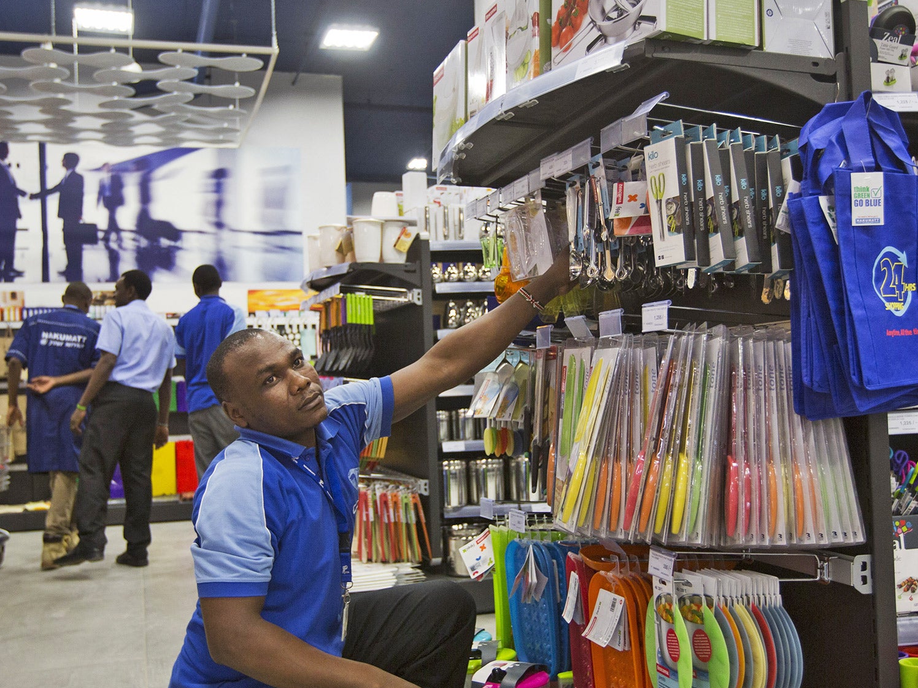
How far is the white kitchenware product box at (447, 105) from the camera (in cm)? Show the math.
Edges: (463, 39), (434, 170)
Real size ≈ 40.1 cm
Size in the image = √((463 - 434)² + (170 - 39)²) = 134 px
Focal length ≈ 890 px
Depth = focal length × real size / size in the image = 890 × 40.1 / 134 = 266.3 cm
